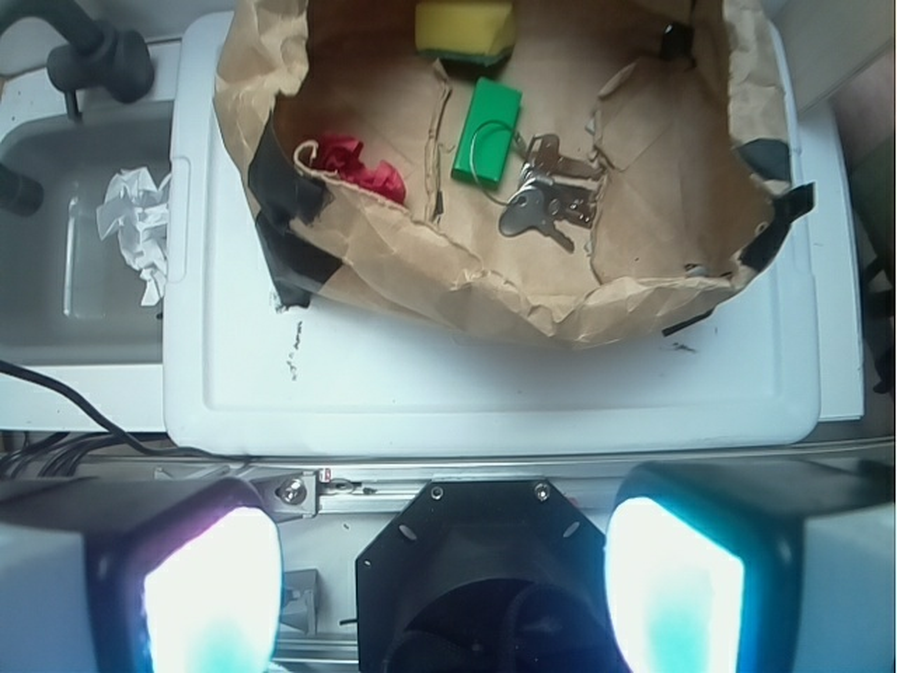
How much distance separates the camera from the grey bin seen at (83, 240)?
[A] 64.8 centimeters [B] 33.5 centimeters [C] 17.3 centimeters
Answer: B
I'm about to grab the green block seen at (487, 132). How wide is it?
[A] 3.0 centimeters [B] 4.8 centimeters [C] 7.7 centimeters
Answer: A
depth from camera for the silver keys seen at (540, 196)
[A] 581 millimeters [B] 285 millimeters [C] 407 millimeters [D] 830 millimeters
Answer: B
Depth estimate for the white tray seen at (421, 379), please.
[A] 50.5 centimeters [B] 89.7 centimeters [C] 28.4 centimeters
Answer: C
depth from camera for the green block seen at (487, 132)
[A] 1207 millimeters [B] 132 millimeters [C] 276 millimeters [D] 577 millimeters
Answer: C
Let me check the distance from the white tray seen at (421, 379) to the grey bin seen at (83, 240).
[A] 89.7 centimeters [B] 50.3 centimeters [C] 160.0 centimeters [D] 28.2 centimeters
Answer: D
